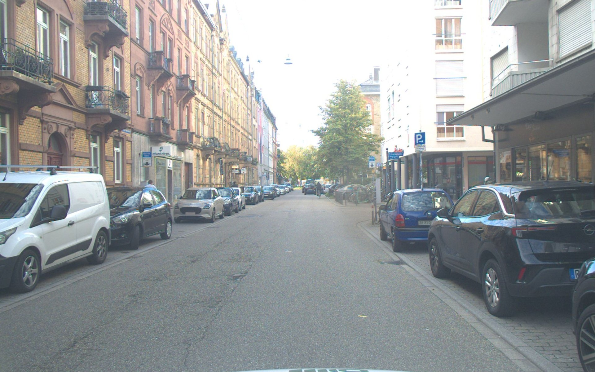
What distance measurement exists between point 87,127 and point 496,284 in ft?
59.8

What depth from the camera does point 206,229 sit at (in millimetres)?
18623

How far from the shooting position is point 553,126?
1519cm

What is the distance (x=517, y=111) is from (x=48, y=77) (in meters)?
14.9

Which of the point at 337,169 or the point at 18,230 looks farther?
the point at 337,169

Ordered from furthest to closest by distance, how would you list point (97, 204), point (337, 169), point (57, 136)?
1. point (337, 169)
2. point (57, 136)
3. point (97, 204)

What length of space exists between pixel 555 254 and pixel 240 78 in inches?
2478

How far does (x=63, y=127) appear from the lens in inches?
720

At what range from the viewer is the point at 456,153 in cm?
3540

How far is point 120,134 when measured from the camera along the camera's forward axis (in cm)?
2368

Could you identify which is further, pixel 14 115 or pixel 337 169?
pixel 337 169

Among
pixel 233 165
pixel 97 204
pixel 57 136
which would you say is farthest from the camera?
pixel 233 165

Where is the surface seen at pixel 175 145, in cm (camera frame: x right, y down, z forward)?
(-843, -237, 3331)

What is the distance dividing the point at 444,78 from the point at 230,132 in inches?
1183

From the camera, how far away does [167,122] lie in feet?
95.0

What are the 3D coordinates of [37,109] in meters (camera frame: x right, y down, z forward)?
(-8.79, -2.30, 16.58)

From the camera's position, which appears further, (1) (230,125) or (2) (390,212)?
(1) (230,125)

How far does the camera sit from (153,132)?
29495 millimetres

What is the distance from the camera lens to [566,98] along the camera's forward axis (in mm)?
13430

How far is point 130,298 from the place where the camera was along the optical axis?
22.7ft

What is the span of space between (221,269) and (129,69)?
18691 millimetres

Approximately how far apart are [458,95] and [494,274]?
29.0 m

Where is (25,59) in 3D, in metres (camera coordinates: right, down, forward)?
(-7.94, -3.38, 14.36)
